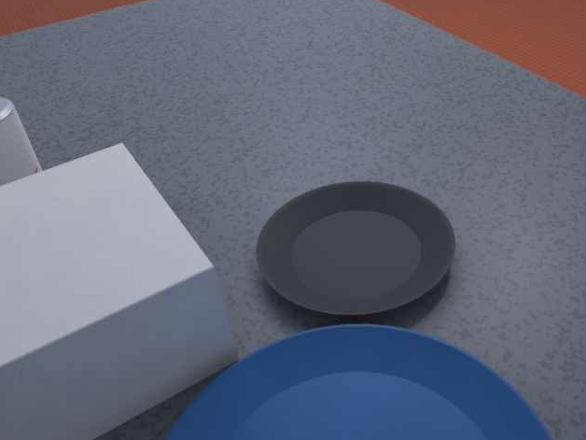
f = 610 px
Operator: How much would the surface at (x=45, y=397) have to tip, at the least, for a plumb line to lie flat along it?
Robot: 0°
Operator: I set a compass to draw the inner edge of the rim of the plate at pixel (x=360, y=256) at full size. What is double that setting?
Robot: 17 centimetres
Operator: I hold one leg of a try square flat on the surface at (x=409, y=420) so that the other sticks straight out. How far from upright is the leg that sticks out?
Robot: 0°
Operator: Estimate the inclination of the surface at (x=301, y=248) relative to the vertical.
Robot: 90°
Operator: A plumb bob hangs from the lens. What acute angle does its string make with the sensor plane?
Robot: 39°
